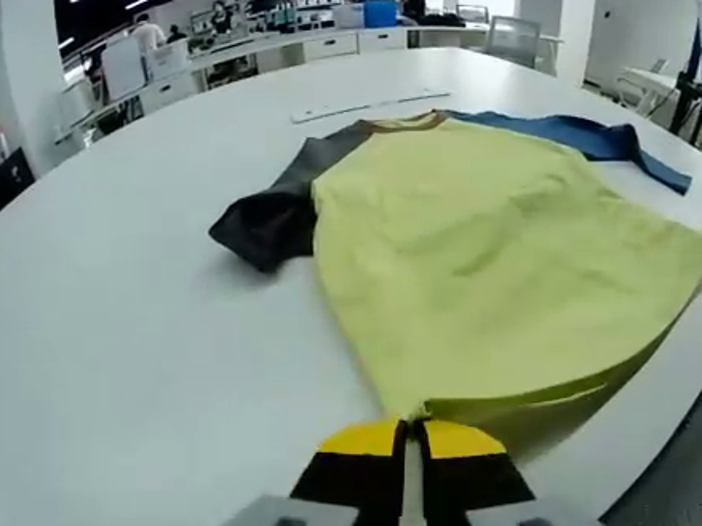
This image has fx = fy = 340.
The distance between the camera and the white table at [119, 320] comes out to ten inches.
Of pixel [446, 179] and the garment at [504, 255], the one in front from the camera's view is the garment at [504, 255].
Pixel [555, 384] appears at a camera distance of six inches.
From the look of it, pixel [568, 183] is eleven inches from the camera.
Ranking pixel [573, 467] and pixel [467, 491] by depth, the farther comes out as pixel [573, 467].
